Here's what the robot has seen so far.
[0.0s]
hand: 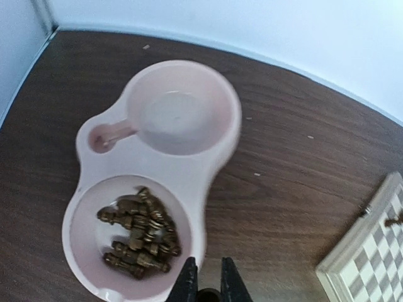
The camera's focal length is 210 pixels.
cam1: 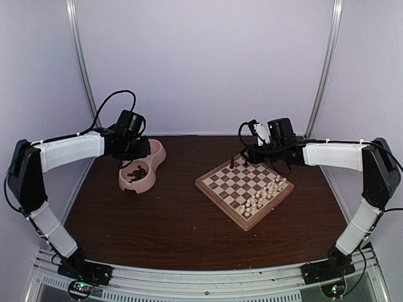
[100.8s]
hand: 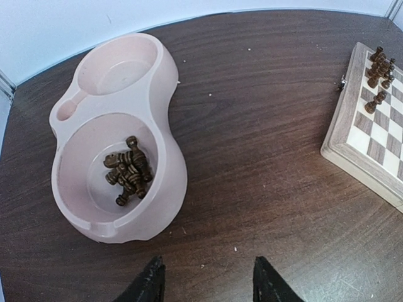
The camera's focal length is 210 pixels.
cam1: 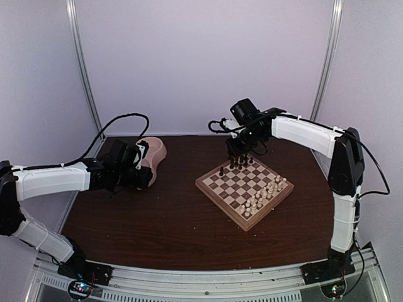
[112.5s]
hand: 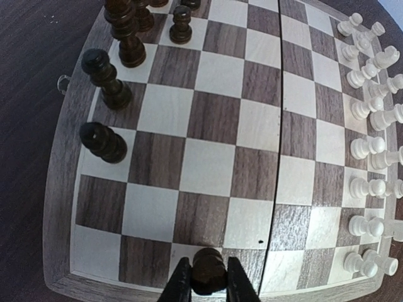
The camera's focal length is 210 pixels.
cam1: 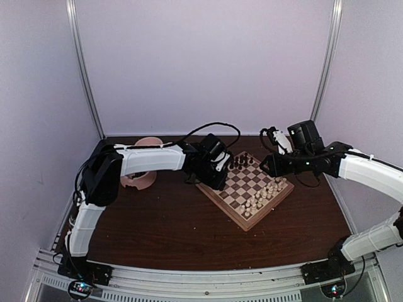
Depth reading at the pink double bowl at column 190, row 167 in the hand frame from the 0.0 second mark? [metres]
0.209 m
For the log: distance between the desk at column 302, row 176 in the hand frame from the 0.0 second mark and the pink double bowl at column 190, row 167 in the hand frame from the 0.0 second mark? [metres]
0.179 m
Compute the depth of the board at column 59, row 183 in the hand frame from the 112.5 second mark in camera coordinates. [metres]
0.107 m
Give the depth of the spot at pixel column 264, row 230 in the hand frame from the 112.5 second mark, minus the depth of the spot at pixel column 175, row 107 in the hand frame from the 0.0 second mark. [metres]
-0.153 m
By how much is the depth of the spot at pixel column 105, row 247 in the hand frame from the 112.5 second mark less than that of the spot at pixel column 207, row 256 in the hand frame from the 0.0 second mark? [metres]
0.125 m
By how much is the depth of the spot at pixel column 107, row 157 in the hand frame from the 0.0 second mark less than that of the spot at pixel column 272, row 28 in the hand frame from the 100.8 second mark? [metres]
0.157 m
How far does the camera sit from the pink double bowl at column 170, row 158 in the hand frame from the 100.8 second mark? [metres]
0.198 m
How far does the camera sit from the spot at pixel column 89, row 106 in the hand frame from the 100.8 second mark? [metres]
0.225 m
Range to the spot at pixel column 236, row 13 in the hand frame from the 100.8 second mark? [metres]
0.378 m
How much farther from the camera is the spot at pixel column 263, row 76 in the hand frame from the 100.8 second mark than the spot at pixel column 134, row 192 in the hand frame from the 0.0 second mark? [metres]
0.081 m
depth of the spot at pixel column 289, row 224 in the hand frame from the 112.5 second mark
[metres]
0.124 m
